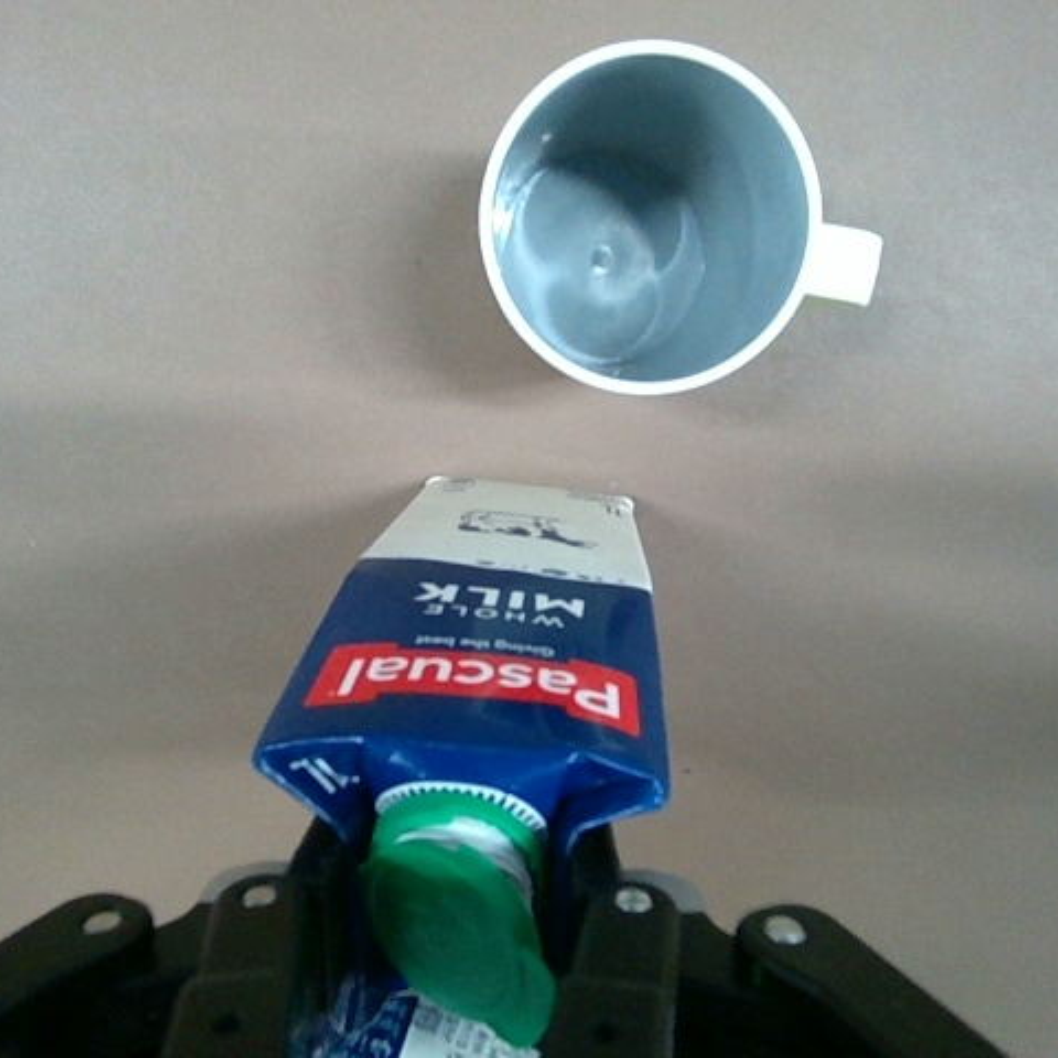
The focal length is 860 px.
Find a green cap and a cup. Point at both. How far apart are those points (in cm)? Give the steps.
Green cap: pixel (452, 915), depth ≈ 13.1 cm
Cup: pixel (653, 232), depth ≈ 29.0 cm
Difference in the image plane ≈ 17.1 cm
Depth difference = 29.0 - 13.1 = 15.9 cm
Straight-line distance = √(difference in the image plane² + depth difference²) = √(17.1² + 15.9²) = 23.3 cm
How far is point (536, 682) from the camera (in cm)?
15.7
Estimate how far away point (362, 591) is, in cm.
18.8
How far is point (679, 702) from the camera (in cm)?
33.1
